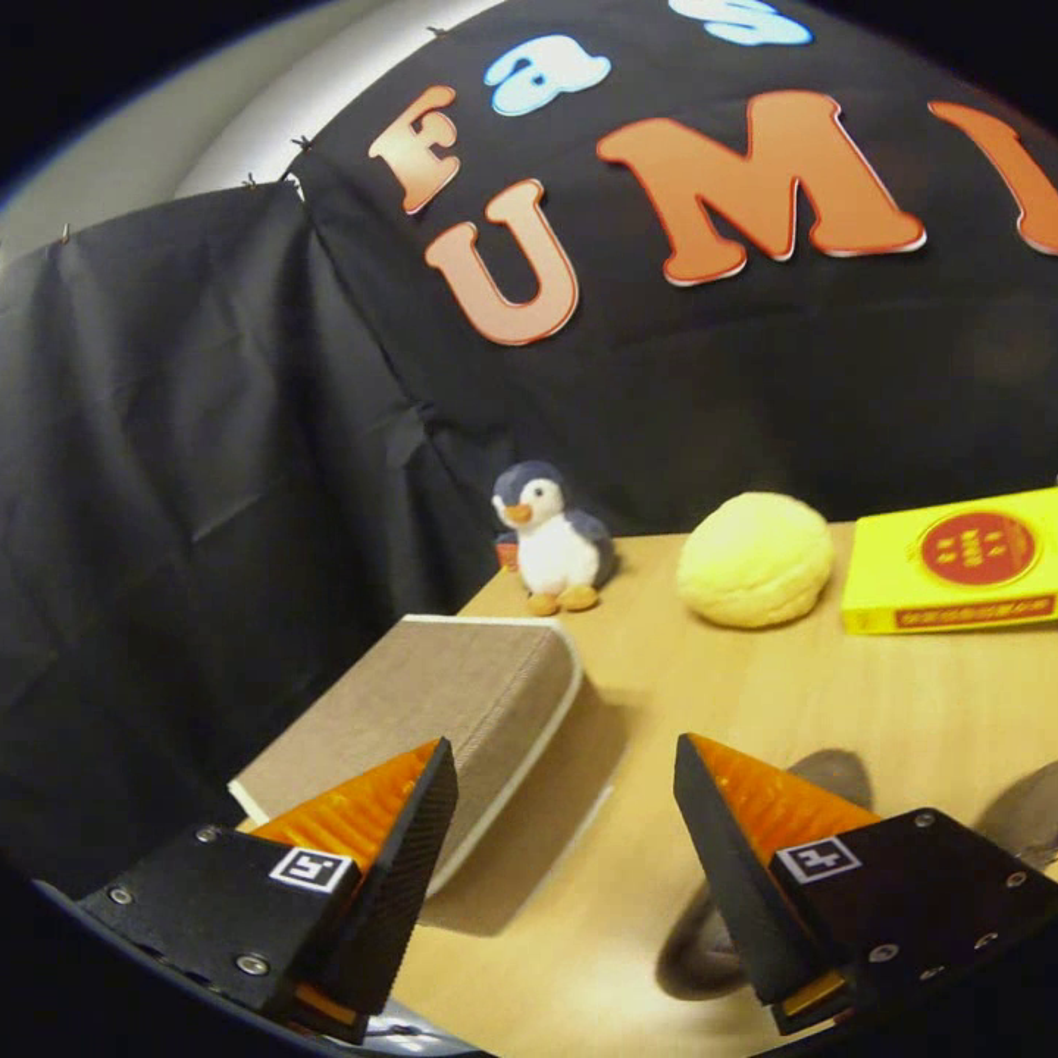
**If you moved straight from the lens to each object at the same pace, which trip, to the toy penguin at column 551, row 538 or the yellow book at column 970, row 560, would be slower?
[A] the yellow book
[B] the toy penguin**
[B] the toy penguin

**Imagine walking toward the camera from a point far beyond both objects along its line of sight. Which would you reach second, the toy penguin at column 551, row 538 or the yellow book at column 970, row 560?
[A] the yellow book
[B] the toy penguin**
[A] the yellow book

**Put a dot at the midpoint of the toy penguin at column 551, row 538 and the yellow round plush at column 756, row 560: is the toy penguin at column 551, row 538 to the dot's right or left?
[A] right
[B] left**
[B] left

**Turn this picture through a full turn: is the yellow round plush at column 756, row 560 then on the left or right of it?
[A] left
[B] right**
[B] right

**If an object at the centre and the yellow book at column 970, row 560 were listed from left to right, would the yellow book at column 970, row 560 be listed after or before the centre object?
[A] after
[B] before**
[A] after

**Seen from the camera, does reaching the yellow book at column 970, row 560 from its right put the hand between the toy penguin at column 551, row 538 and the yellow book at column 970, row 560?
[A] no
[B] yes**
[A] no

